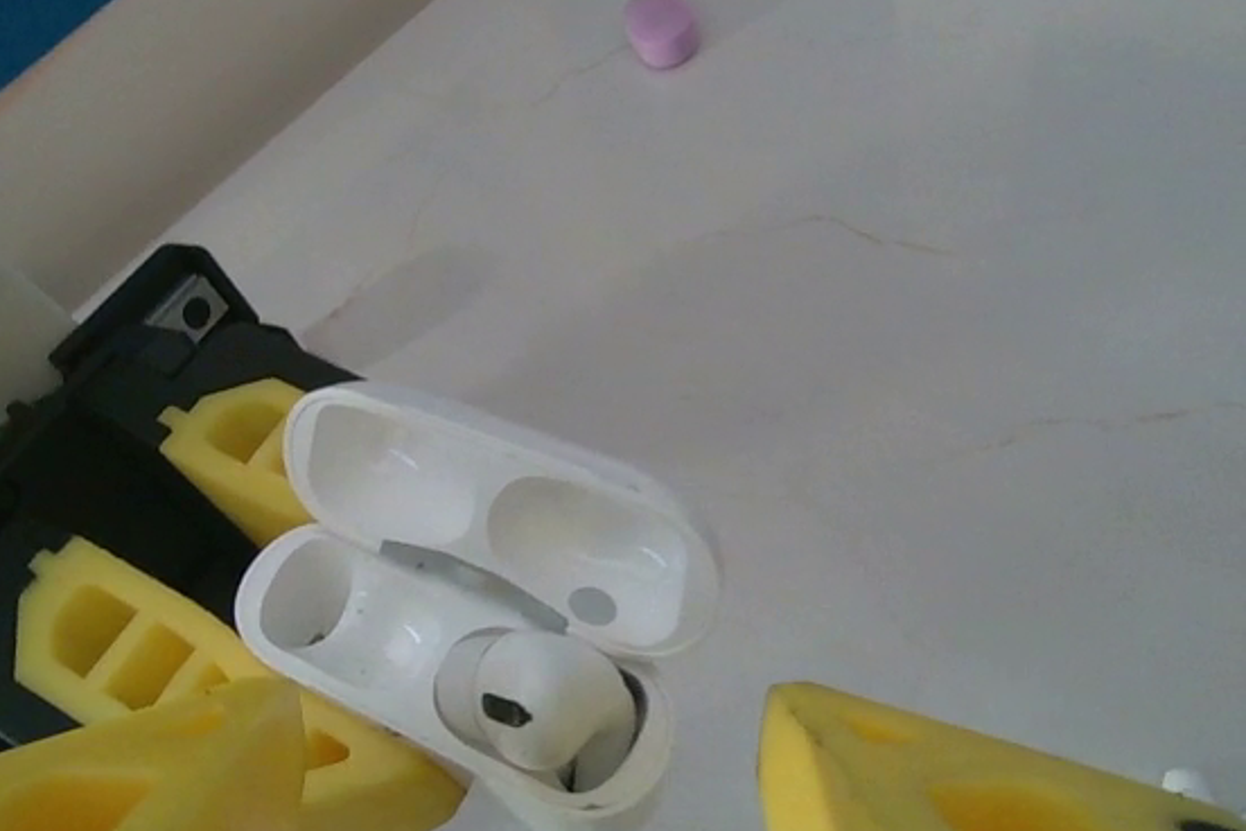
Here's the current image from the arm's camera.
Width of the white earbud at 536,696 please. (in m)
About 0.015 m.
Measure longest side of the white earbud at 536,696. (in m)
About 0.024 m.
Say the depth of the white earbud at 536,696. (in m)
About 0.097 m.
